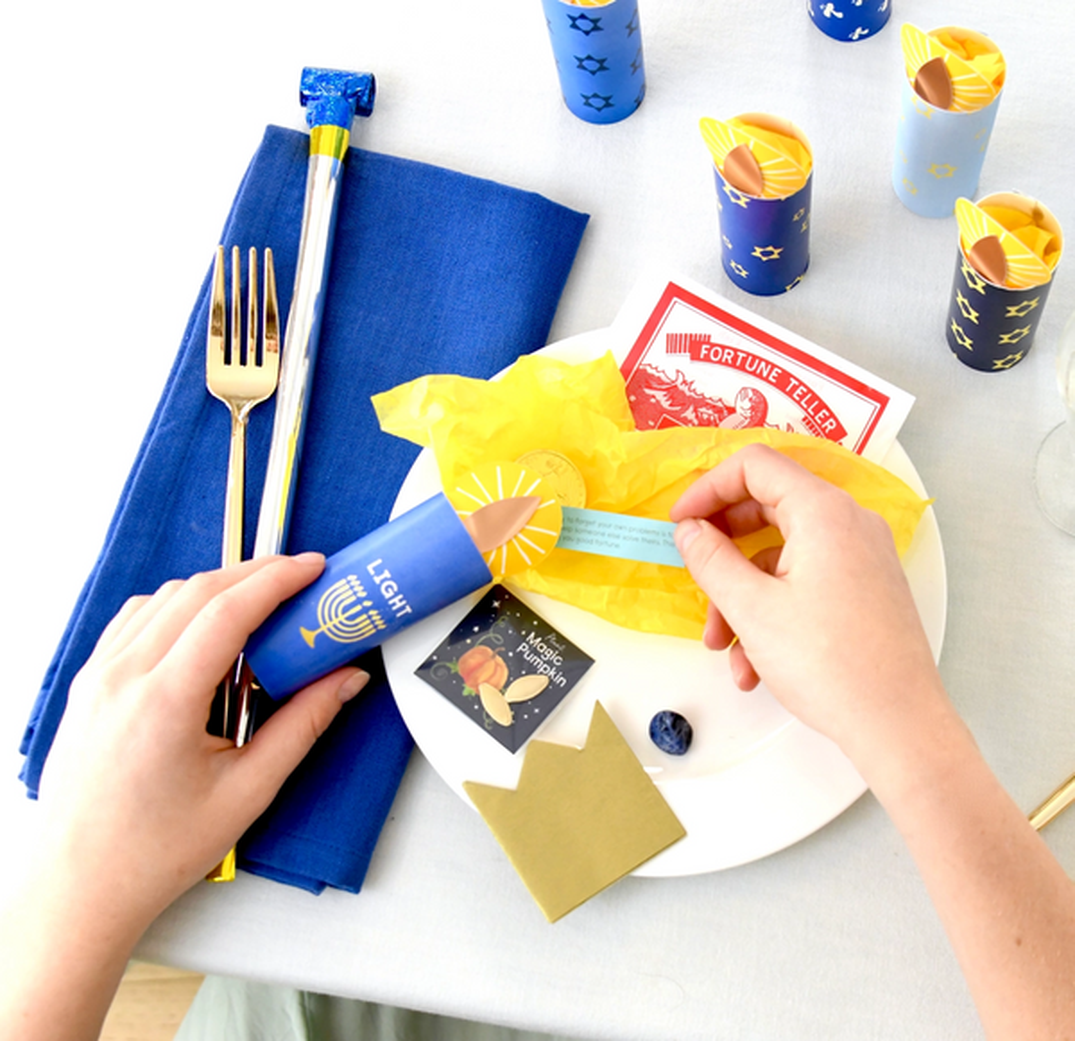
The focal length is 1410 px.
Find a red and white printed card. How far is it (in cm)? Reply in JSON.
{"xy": [744, 371], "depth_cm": 50.4}
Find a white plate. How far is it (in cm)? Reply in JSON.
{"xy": [653, 674], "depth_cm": 47.6}
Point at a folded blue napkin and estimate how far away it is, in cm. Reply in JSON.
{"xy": [350, 472], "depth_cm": 51.0}
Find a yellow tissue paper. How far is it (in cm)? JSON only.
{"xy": [615, 473], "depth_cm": 49.2}
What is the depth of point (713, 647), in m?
0.470
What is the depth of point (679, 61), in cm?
56.3
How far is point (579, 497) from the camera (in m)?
0.491
